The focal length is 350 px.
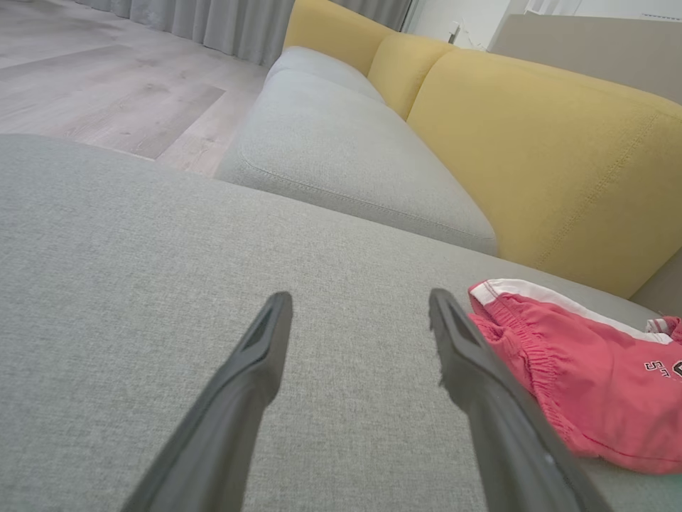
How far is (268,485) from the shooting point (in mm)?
158

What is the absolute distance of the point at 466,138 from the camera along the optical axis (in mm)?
1018

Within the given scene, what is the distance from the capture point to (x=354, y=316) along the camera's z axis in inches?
10.47

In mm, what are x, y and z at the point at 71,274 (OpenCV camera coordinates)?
(-168, 11, 220)

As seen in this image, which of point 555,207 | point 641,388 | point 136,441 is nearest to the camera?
point 136,441

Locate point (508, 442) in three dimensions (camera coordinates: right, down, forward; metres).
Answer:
(0.031, 0.034, 0.060)

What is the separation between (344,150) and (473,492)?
0.613 meters

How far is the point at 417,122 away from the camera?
1418 mm

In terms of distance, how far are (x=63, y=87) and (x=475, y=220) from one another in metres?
1.649

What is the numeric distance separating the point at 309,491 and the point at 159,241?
0.206m

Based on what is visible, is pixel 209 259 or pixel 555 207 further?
pixel 555 207

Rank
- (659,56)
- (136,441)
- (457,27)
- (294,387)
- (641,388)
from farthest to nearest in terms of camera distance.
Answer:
1. (457,27)
2. (659,56)
3. (641,388)
4. (294,387)
5. (136,441)

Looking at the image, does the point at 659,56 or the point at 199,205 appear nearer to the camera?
the point at 199,205

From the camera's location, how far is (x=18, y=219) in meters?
0.248

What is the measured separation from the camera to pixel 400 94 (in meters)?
1.704

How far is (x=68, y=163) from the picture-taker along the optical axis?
0.335 meters

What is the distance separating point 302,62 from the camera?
5.557 feet

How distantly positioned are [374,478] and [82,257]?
9.00 inches

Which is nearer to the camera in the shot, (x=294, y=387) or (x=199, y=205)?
(x=294, y=387)

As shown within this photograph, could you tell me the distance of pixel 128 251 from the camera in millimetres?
252

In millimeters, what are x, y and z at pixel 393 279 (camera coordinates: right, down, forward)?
(50, 22, 329)

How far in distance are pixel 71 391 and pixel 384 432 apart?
0.162 metres

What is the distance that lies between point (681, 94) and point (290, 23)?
247.3cm
